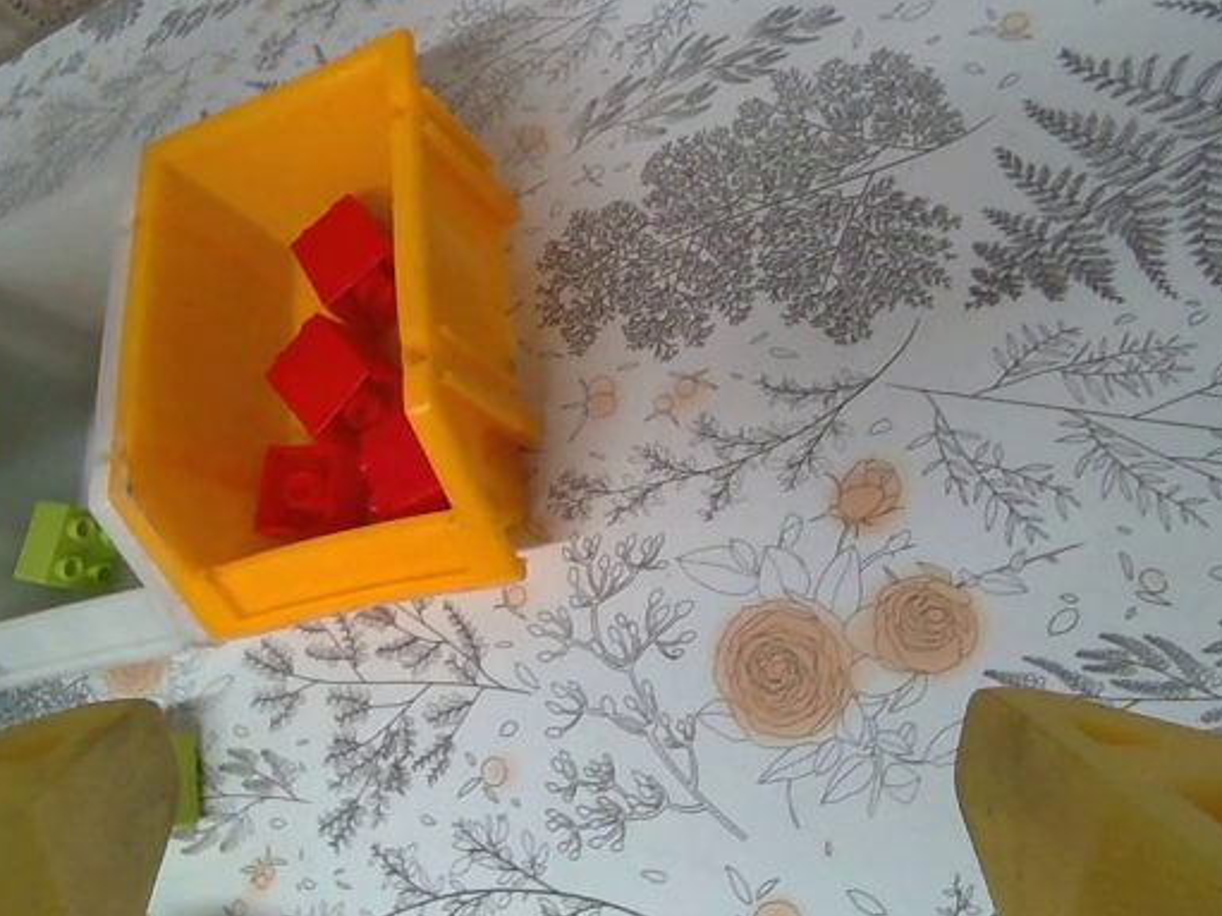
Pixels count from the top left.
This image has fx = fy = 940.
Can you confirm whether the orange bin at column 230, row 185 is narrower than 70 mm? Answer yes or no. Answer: No
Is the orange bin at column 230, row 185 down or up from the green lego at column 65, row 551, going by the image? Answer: Up
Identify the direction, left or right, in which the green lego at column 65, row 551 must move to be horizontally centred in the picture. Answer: Right
